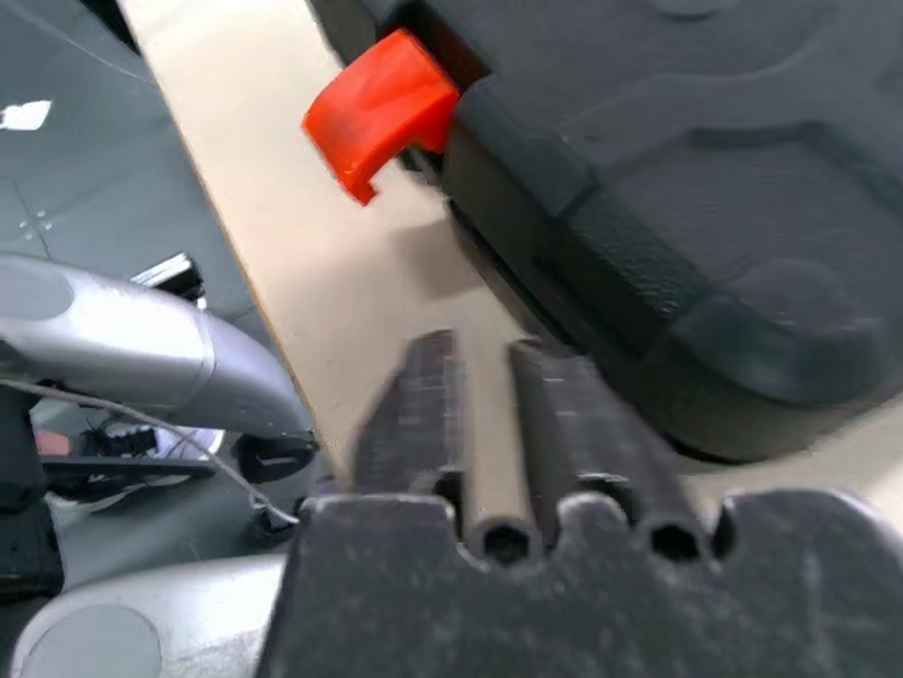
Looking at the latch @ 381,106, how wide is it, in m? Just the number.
0.037
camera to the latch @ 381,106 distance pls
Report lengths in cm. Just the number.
13.7
